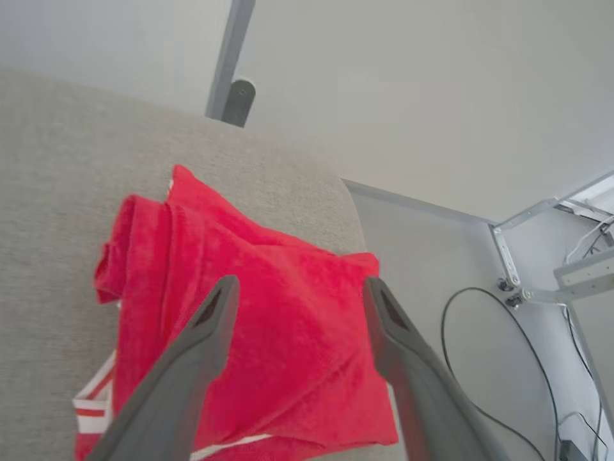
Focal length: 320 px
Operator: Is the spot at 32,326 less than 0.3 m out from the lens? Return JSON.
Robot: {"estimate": true}
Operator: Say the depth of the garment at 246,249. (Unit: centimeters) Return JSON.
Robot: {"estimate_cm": 21.2}
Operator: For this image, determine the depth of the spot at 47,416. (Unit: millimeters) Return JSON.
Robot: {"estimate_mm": 164}
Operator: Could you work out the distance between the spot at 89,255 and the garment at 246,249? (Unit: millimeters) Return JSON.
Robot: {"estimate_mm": 109}
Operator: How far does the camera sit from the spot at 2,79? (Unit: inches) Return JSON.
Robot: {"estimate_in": 9.6}
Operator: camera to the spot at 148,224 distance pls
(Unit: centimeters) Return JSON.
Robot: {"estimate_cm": 17.6}
